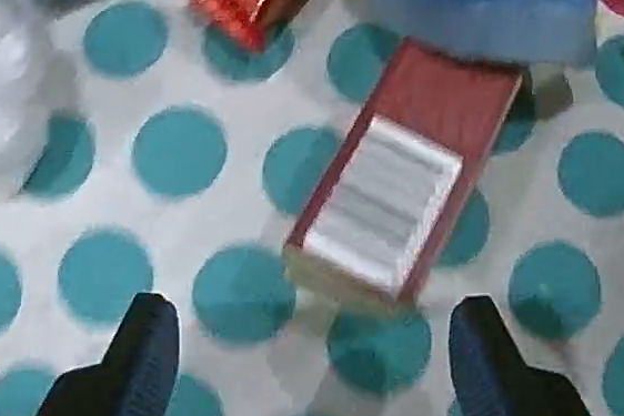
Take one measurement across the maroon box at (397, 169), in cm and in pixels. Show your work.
Real span ≈ 2.8 cm
Edges: (342, 142), (465, 203)
Span in pixels = √((465 − 342)² + (203 − 142)²) = 137 px
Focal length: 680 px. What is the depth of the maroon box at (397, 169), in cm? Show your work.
Depth = focal length × real span / span in pixels = 680 × 2.8 / 137 = 13.9 cm
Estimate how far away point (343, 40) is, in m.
0.183
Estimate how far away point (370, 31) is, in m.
0.185
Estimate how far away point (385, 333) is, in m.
0.154
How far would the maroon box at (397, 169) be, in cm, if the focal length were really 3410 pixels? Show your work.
Depth = focal length × real span / span in pixels = 3410 × 2.8 / 137 = 69.7 cm
